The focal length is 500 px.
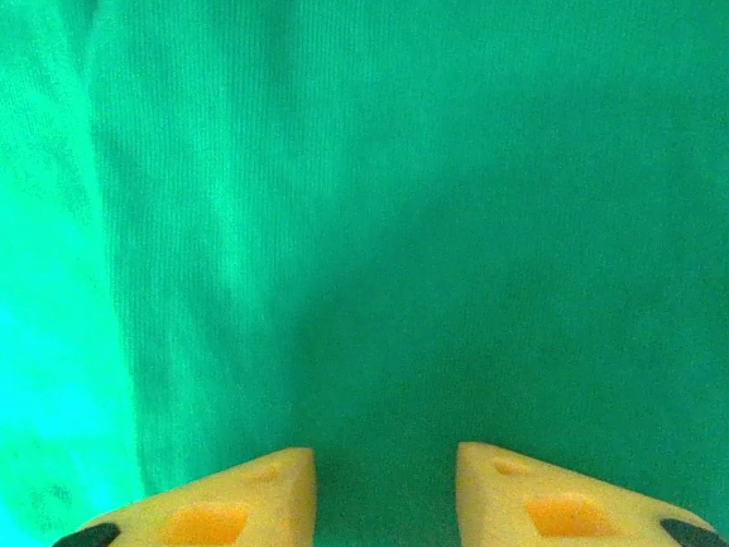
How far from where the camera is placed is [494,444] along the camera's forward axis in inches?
3.51

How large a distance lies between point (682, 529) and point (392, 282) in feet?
0.178

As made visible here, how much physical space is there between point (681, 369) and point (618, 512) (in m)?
0.029

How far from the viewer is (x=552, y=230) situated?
81 millimetres

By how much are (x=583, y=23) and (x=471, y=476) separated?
73mm

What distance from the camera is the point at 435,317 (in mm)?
88

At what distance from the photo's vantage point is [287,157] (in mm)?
88

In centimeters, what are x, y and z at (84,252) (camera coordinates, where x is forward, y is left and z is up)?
(9.8, 5.5, 0.4)

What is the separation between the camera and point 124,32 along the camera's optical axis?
0.088 metres

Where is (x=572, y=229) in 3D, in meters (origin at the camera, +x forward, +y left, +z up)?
(0.080, -0.034, 0.007)

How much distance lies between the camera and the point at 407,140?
3.29 inches

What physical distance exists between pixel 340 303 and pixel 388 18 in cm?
4.8

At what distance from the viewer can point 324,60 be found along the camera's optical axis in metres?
0.083

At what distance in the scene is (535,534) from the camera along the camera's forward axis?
0.194 feet

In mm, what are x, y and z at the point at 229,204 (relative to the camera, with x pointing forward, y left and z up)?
(91, 24, 12)

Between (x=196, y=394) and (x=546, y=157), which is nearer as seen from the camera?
(x=546, y=157)

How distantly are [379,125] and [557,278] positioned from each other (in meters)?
0.039

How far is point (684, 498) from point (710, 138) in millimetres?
60

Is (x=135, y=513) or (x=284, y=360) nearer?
(x=135, y=513)

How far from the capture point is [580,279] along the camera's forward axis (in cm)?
8.2

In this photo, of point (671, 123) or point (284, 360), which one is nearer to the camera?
point (671, 123)
